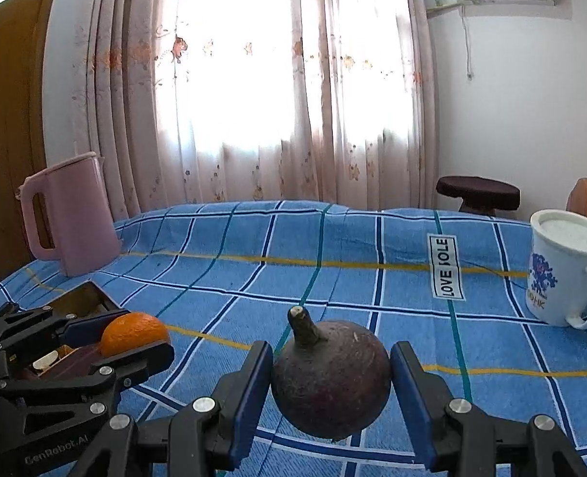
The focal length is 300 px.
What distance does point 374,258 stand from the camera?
34.6 cm

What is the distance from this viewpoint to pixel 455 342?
21.1 centimetres

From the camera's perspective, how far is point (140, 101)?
956 mm

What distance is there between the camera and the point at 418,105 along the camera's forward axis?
1.930 meters

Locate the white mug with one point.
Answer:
(563, 272)

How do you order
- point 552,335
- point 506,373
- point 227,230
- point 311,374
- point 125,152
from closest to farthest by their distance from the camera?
1. point 311,374
2. point 506,373
3. point 552,335
4. point 227,230
5. point 125,152

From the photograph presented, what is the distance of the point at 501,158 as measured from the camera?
5.985 ft

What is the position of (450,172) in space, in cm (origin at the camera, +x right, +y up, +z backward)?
(129.0, 58.8, -218.8)

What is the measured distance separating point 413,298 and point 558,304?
155 millimetres

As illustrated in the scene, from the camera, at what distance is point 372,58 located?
1.615m

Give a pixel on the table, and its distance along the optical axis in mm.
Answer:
(277, 248), 400 mm

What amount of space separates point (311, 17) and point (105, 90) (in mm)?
1050

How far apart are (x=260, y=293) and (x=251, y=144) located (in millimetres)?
1120

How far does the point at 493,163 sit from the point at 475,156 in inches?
6.51

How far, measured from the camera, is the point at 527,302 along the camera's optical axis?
23.4 cm

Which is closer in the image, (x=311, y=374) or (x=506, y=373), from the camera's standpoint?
(x=311, y=374)

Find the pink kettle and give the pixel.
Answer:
(70, 214)

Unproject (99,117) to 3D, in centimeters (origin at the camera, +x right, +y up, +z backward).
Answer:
(-72.2, 46.1, -85.7)

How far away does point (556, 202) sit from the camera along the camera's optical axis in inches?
60.51

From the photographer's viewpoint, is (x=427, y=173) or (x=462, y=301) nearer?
(x=462, y=301)
